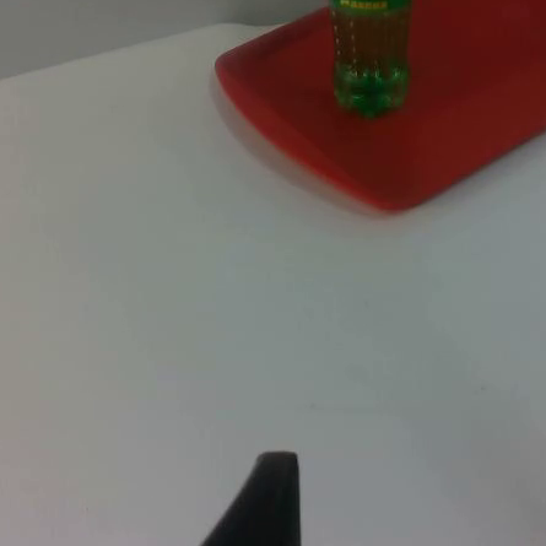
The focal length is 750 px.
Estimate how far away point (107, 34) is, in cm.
71.4
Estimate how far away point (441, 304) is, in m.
0.503
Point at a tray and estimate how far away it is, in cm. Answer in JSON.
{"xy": [506, 60], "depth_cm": 67.7}
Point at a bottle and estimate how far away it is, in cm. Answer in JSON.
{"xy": [369, 17], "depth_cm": 56.3}
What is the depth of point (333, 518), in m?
0.410
